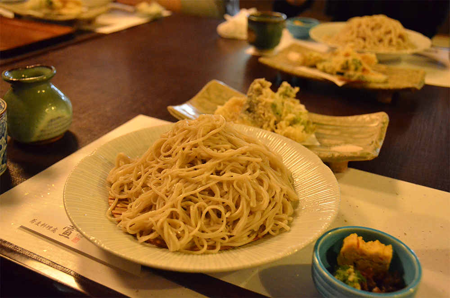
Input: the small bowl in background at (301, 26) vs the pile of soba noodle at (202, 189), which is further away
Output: the small bowl in background
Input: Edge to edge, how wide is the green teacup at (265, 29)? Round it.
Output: 8 cm
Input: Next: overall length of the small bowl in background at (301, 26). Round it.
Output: 8 cm
